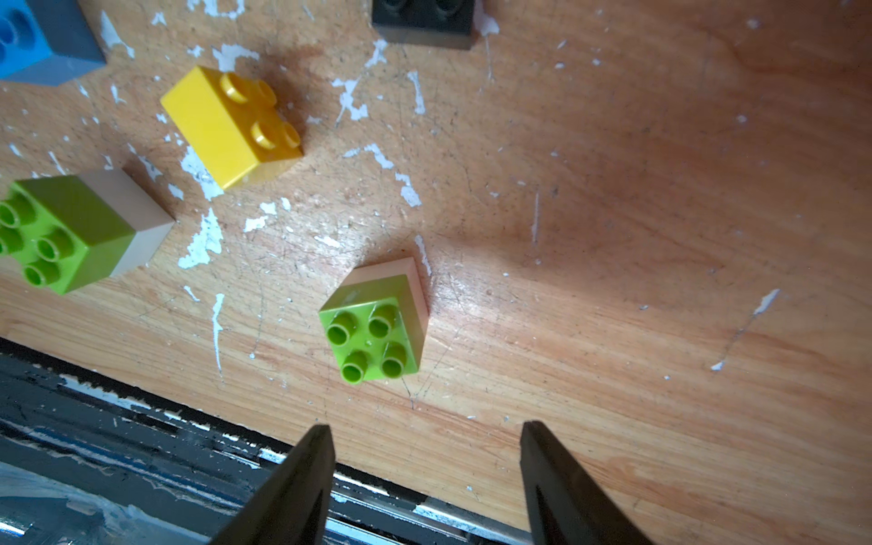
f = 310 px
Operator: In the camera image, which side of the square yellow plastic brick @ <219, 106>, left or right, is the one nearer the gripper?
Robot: Right.
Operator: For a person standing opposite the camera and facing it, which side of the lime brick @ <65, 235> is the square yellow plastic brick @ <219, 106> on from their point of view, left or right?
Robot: Left.
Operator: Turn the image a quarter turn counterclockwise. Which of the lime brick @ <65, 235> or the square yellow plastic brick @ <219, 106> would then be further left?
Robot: The square yellow plastic brick.
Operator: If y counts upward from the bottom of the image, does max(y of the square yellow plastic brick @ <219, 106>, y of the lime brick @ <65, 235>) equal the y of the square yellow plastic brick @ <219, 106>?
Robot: Yes.
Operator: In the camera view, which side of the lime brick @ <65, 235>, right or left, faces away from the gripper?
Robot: Left.
